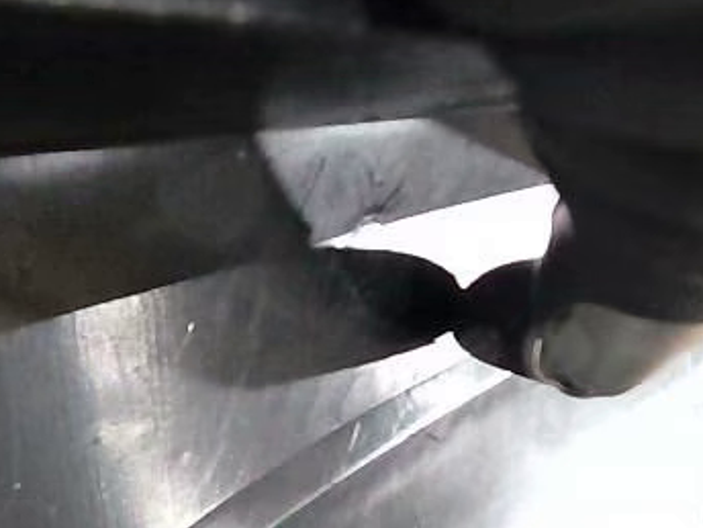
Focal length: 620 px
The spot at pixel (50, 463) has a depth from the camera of 70mm.
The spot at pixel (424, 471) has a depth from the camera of 109mm.
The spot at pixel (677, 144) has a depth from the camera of 60mm.
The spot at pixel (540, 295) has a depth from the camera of 88mm.
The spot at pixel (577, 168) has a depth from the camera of 67mm.
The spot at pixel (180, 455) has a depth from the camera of 79mm.
